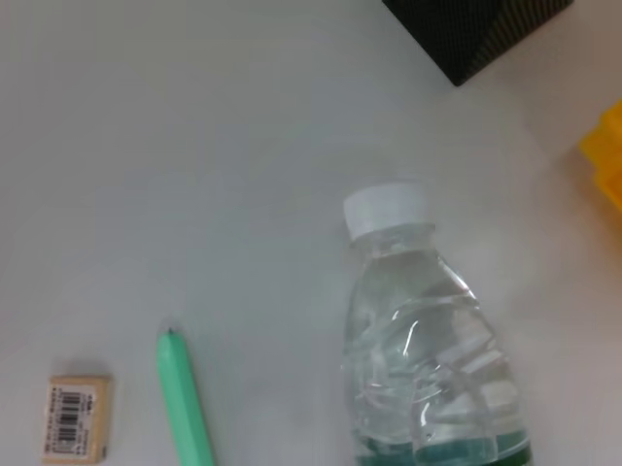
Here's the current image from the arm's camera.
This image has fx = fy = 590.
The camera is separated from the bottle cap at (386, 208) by 0.251 metres.
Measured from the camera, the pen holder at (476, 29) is 0.220 metres away.
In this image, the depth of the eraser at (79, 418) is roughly 0.225 metres.
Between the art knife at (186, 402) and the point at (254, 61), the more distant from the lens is the point at (254, 61).
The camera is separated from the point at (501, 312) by 0.244 metres.
